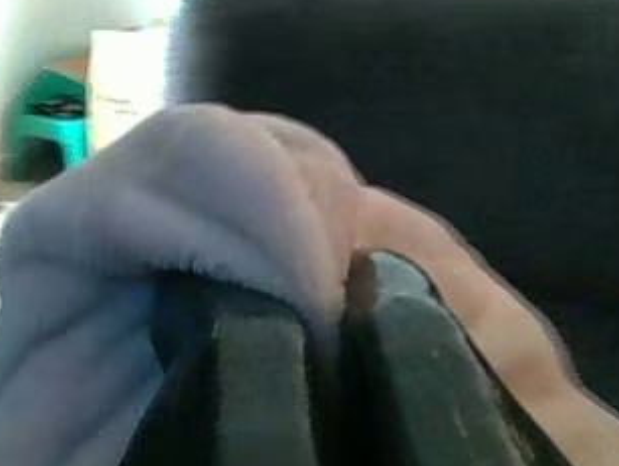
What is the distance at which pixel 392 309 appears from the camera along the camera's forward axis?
0.249ft

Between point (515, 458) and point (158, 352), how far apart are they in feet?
0.14

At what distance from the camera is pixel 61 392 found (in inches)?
3.89

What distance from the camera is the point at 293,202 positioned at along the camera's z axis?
0.281ft

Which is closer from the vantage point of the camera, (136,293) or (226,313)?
(226,313)

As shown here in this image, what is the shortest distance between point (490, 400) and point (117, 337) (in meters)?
0.05

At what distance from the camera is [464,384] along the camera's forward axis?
0.219 feet

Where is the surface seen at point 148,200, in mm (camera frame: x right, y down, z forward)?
(-19, -4, 92)

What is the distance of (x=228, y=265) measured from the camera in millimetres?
83

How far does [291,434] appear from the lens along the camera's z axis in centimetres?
6.1

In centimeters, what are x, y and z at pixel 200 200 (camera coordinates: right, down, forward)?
(-1.2, -0.4, 8.9)

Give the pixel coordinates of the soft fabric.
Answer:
(156, 194)

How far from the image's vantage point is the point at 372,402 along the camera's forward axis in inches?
2.67

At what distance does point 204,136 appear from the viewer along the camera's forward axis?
90 mm

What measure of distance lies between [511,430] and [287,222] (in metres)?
0.03
